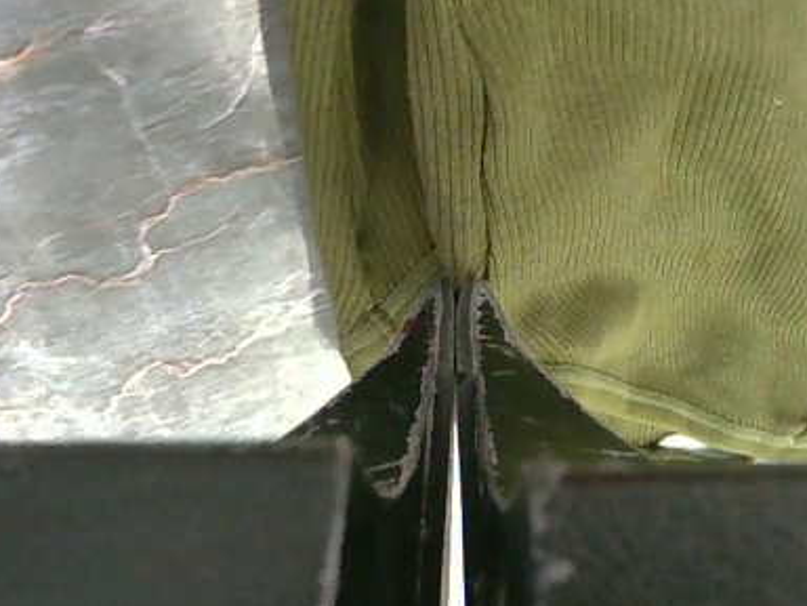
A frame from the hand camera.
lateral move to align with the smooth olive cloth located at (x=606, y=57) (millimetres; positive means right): 29
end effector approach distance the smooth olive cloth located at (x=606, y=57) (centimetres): 4.1
